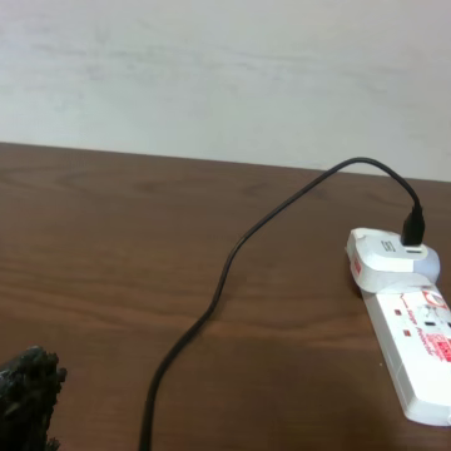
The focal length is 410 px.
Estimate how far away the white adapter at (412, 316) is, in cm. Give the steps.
Actual size ≈ 15.8 cm
Edge pixels: (383, 230), (449, 425)
Apparent size = √((449 − 383)² + (425 − 230)²) = 206 px
Depth = focal length × actual size / apparent size = 410 × 15.8 / 206 = 31.4 cm
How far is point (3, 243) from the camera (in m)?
0.403
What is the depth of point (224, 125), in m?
0.599
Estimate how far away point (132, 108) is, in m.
0.589
